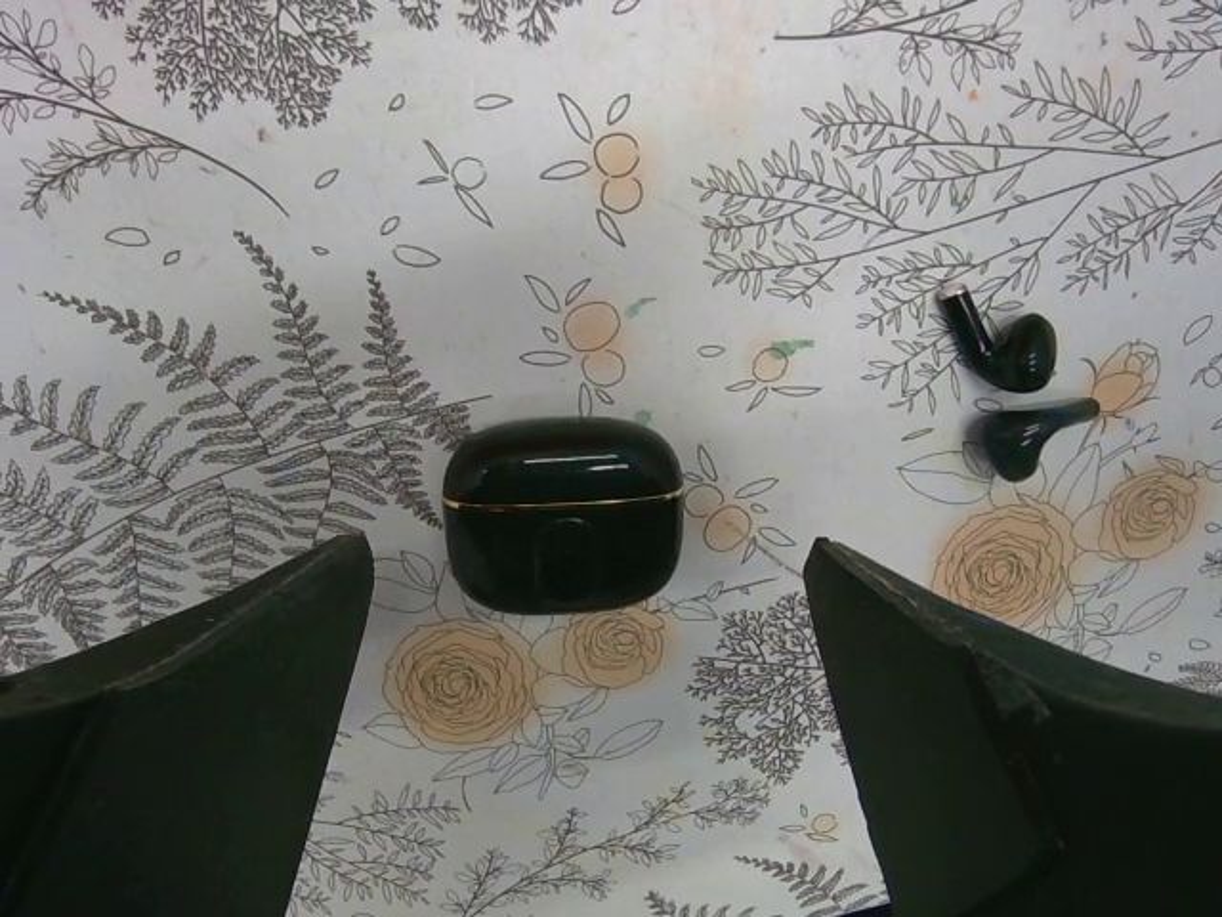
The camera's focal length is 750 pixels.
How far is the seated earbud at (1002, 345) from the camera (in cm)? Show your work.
Actual size ≈ 2.5 cm
Endpoints: (948, 322), (1053, 366)
Size in pixels = √((1053 - 948)² + (366 - 322)²) = 114 px
Depth = focal length · actual size / size in pixels = 750 · 2.5 / 114 = 16.4 cm
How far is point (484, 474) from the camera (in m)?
0.16
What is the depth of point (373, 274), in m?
0.16
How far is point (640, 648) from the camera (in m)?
0.20
